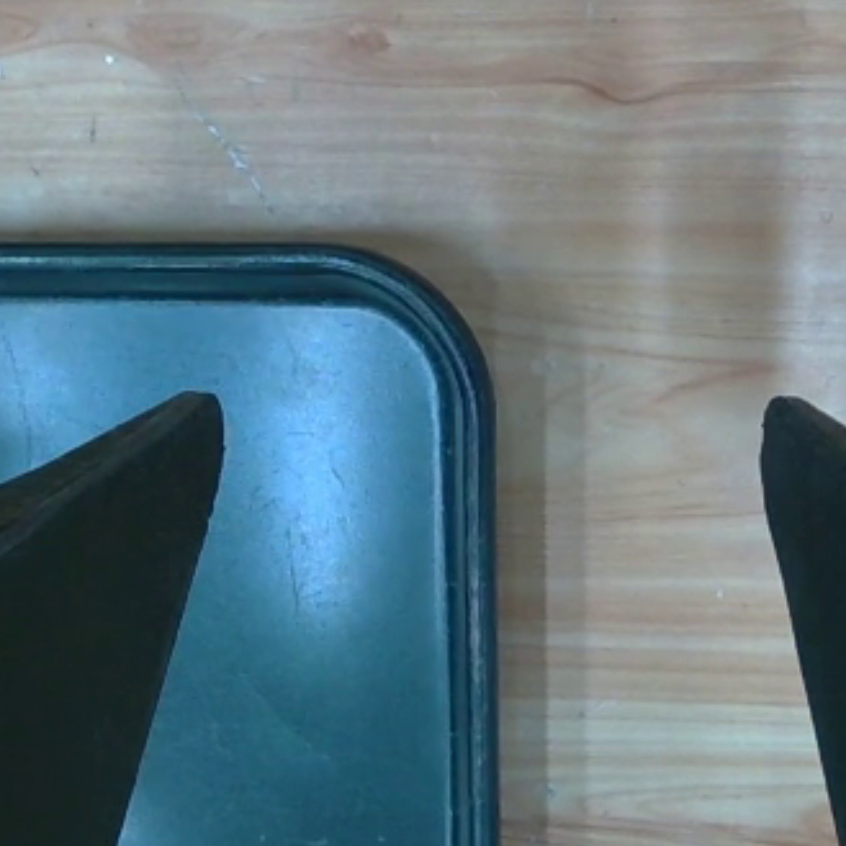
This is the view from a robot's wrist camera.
The lateral offset of the black tray near (317, 775) from the gripper fingertips is 5 centimeters to the left.
